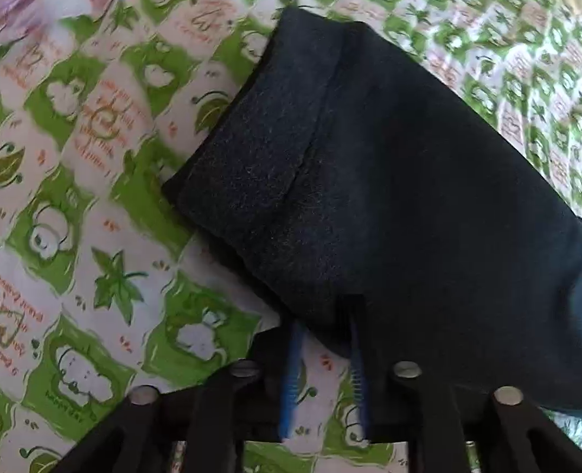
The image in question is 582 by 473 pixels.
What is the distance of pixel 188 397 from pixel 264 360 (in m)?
0.024

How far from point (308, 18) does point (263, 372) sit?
0.137 m

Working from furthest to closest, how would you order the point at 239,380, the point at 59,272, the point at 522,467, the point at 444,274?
the point at 444,274
the point at 59,272
the point at 239,380
the point at 522,467

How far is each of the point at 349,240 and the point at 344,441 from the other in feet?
0.294

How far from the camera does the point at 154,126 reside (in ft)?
0.450

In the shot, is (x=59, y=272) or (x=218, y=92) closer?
(x=59, y=272)

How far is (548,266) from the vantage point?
161 millimetres

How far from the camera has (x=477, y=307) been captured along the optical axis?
0.143 metres

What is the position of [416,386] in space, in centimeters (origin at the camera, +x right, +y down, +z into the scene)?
(2.9, 3.6, 7.0)

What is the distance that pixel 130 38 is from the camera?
13.1 centimetres

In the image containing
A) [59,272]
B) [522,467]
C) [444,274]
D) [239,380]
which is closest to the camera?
[522,467]

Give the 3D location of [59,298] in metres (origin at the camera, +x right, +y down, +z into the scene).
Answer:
(-0.094, 0.026, 0.110)

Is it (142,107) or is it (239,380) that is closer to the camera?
(239,380)

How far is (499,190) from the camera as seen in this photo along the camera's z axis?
0.151 metres

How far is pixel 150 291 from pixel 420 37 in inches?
10.01

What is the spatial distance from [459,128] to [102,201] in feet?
0.558

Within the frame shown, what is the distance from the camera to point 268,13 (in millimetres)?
173

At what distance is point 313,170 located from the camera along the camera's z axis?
0.124 meters

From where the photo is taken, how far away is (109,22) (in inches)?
5.36

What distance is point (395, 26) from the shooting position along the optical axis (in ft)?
0.688

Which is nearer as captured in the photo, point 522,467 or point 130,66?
point 522,467

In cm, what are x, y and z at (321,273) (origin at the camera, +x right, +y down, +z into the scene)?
(1.2, 1.4, 12.5)
